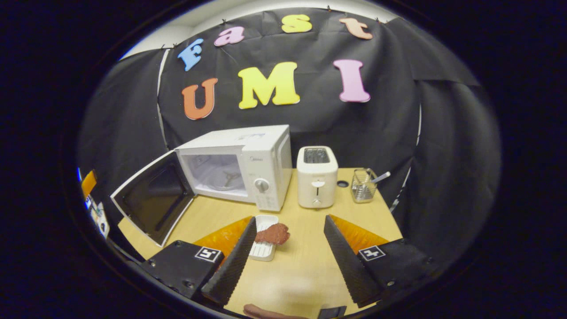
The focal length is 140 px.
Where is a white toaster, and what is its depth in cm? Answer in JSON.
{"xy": [317, 166], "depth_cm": 41.4}
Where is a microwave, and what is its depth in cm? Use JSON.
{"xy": [201, 171], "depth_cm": 58.7}
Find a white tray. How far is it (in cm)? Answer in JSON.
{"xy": [262, 250], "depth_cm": 28.8}
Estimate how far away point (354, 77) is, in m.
0.557
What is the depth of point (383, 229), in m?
0.315
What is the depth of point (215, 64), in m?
0.610
